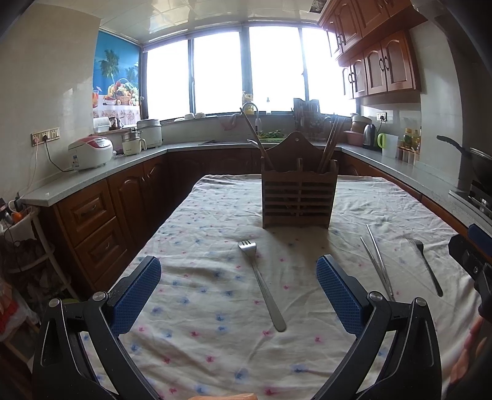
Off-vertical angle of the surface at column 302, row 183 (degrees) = 1°
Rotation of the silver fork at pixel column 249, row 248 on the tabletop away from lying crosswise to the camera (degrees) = 73°
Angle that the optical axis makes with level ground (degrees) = 23°
